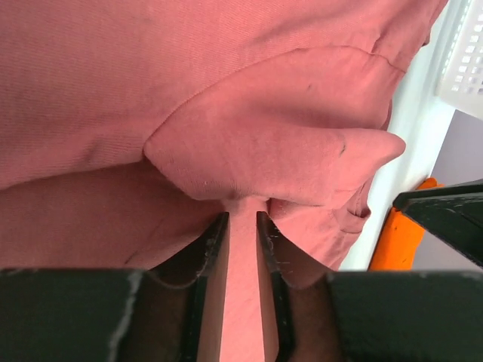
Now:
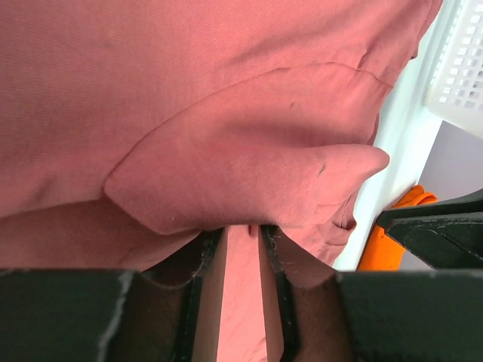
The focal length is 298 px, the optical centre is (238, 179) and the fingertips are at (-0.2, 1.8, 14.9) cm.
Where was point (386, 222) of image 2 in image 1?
[402, 202]
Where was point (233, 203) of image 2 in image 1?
[259, 174]
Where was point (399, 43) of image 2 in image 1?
[412, 27]
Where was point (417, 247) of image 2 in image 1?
[435, 226]
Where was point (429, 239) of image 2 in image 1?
[447, 218]
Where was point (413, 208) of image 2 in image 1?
[429, 190]
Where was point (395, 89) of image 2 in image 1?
[407, 77]
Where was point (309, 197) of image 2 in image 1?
[330, 175]
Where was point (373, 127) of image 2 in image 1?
[386, 113]
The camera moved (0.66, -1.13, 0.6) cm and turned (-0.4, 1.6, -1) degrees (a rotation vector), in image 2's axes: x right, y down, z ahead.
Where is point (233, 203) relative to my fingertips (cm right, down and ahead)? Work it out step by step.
Match in image 1: (259, 174)
Lens distortion: small
With the camera's turn undone = (259, 174) rotated by (0.4, -1.6, 1) degrees = (251, 172)
Parallax in y = 172 - 203 = -31 px
Pixels from centre = 172 - 179 = -7 px
Depth = (focal length * move down - pixels from centre * move ahead) / parallax = (298 * (-1.13) - (-7) * 0.6) / (-31) = (-336.74 - (-4.2)) / (-31) = -332.54 / (-31) = 10.7 cm
Right of the camera = (x - centre x) * depth / focal length = (233 - 238) * 10.7 / 298 = -0.2 cm
Down from the camera = (y - centre y) * depth / focal length = (203 - 179) * 10.7 / 298 = 0.9 cm
Offset = (right, down, depth) - fingertips = (-0.2, 0.9, 10.7) - (-0.2, 1.8, 14.9) = (0.0, -0.9, -4.2) cm
Between the fingers? no
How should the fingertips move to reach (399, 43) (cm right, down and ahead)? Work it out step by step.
Match in image 1: (412, 27)
Lens distortion: small
With the camera's turn undone = (412, 27) rotated by (0.4, -1.6, 1) degrees = (404, 30)
Parallax in y = 30 - 43 = -13 px
Pixels from centre = 30 - 179 = -149 px
Depth = (focal length * move down - pixels from centre * move ahead) / parallax = (298 * (-1.13) - (-149) * 0.6) / (-13) = (-336.74 - (-89.4)) / (-13) = -247.34 / (-13) = 19.0 cm
Right of the camera ≈ 10.5 cm
Down from the camera ≈ -8.8 cm
Offset = (right, down, depth) - fingertips = (10.5, -8.8, 19.0) - (-0.2, 1.8, 14.9) = (10.7, -10.6, 4.1) cm
Between the fingers? no
